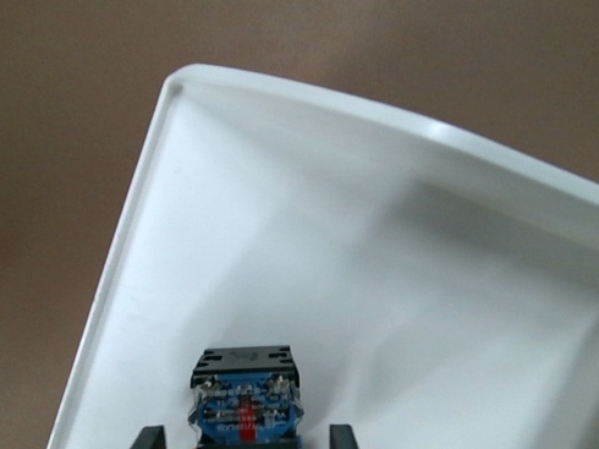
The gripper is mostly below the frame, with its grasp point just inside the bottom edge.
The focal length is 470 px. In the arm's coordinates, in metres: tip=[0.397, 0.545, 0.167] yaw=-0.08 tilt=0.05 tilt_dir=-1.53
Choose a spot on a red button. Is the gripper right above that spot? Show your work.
Red button: at (246, 436)
Going straight down, the gripper lands at: (246, 447)
Error right in the picture ≈ 0.001 m
Error up in the picture ≈ 0.011 m
Picture right, in the arm's axes = (cos(yaw), sin(yaw)) = (cos(-0.08), sin(-0.08)) = (0.997, -0.080)
Picture up, in the arm's axes = (-sin(yaw), cos(yaw)) = (0.080, 0.997)
Move = error right × picture right + error up × picture up = 0.001 × (0.997, -0.080) + 0.011 × (0.080, 0.997) = (0.002, 0.011) m
Goal = tip + move = (0.397, 0.545) + (0.002, 0.011) = (0.399, 0.556) m
Distance to move = √(0.002² + 0.011²) = 0.011 m
Lined up (within 0.02 m)? 0.011 < 0.02, so yes
